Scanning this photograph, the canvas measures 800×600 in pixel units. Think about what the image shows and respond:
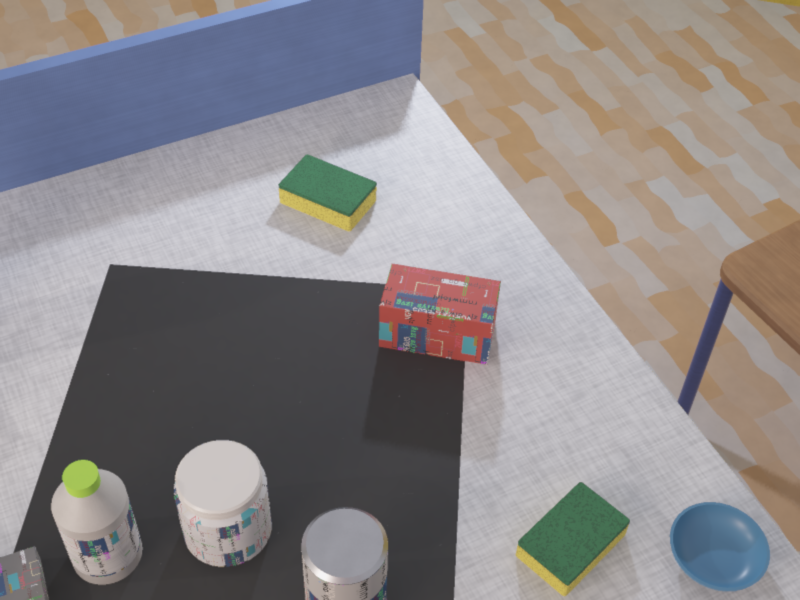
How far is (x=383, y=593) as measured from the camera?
1.001 meters

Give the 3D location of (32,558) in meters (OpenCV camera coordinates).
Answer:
(-0.338, 0.238, 1.037)

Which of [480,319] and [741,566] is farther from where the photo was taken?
[480,319]

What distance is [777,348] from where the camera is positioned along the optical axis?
7.631 ft

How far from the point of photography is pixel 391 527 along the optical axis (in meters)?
1.097

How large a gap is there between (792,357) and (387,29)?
1.252 m

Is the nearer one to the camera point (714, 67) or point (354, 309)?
point (354, 309)

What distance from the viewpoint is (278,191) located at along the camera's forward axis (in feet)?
4.612

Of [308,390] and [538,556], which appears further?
[308,390]

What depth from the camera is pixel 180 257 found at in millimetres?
1327

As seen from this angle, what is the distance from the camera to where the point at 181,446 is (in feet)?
3.782

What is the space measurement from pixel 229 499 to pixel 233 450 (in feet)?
0.170

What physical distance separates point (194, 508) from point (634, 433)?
0.465 m

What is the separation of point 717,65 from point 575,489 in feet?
6.979

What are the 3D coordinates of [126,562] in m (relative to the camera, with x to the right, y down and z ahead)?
(-0.252, 0.242, 1.041)

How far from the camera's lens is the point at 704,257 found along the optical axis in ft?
8.179

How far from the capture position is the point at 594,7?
3116 millimetres

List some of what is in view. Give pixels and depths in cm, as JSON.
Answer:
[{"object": "bottle", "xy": [96, 523], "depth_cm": 97.9}, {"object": "sponge", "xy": [328, 192], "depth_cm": 136.1}]
